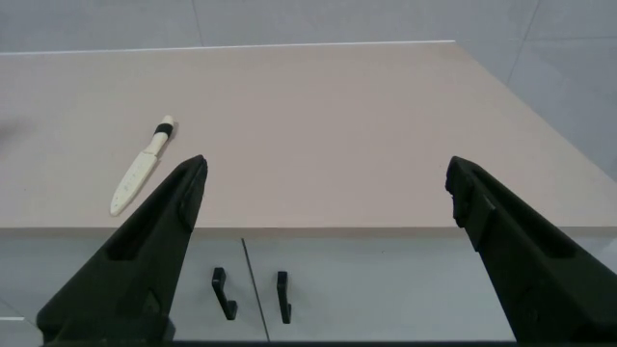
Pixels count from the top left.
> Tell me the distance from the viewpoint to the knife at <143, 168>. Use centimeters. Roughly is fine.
40 cm
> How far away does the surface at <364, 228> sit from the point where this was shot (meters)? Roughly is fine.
0.33 m
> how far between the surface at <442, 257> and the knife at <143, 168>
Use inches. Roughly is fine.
15 in
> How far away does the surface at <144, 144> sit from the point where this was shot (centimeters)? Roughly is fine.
45 cm
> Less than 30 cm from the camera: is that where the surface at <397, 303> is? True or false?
false
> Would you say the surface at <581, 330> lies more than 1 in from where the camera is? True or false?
true
